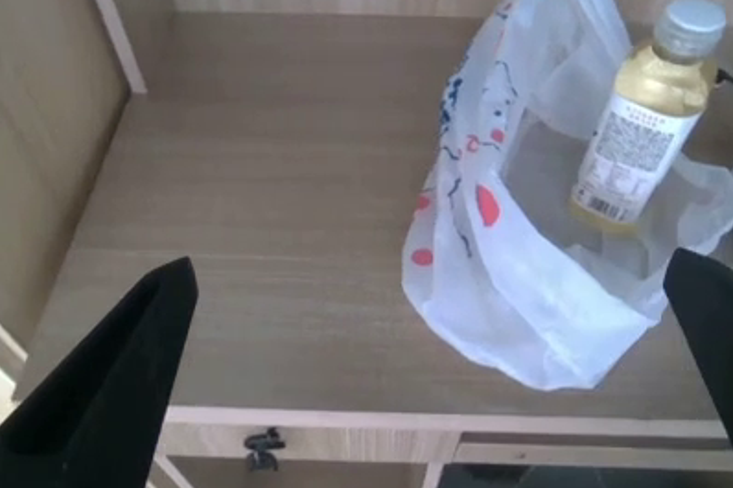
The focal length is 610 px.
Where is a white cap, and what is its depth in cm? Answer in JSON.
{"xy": [689, 28], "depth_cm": 36.9}
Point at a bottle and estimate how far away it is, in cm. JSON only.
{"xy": [663, 83], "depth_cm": 39.5}
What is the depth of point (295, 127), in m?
0.570
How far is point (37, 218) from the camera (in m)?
0.477
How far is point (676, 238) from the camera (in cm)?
46.0
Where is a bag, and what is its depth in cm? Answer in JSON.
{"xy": [533, 290], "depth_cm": 38.1}
